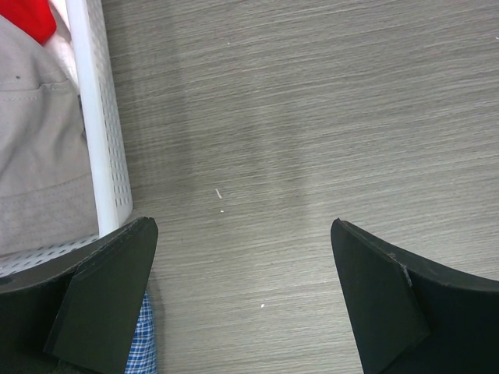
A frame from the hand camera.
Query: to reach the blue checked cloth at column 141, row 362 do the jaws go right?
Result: nope
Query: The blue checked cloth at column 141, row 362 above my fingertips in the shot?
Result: nope
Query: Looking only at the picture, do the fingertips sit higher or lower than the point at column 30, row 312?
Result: higher
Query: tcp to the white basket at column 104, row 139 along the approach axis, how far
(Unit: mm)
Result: 72 mm
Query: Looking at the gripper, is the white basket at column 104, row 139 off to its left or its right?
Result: left
